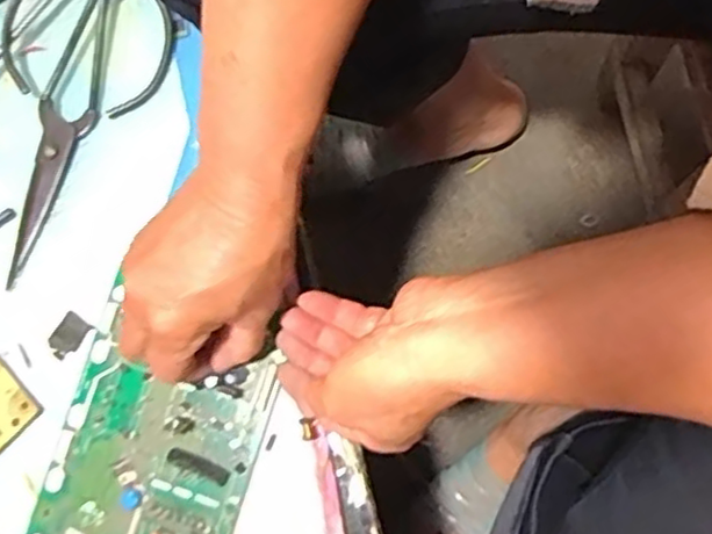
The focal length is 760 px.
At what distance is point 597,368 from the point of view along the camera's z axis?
0.289 metres

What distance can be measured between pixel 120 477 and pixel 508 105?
1.452 feet

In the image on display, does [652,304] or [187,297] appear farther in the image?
[187,297]

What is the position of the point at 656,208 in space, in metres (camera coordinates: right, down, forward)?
(0.244, -0.048, 0.627)

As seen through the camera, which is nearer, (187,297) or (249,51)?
(249,51)

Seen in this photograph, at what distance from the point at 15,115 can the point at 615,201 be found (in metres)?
0.535

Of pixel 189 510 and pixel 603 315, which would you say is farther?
pixel 189 510

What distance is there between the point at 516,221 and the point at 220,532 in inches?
17.02

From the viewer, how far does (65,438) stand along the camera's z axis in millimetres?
430

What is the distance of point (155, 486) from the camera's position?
1.387ft

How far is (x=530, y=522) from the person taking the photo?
1.430ft

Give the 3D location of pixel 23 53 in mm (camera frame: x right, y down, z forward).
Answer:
(-212, -136, 479)

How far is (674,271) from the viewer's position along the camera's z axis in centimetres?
28.0

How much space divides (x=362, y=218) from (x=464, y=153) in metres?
0.116

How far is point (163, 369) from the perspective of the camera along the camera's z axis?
0.373 meters

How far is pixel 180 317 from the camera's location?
1.136 ft

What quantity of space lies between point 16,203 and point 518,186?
1.501ft

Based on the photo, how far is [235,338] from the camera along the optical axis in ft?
1.279

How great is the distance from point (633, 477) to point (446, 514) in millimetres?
387

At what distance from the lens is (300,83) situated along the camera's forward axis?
319 mm

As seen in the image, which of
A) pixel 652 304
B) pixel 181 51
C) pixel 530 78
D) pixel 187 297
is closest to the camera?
pixel 652 304

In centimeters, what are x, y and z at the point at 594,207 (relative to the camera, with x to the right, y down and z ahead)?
(22.7, -5.7, 73.5)

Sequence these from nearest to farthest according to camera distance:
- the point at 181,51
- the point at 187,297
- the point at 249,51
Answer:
1. the point at 249,51
2. the point at 187,297
3. the point at 181,51
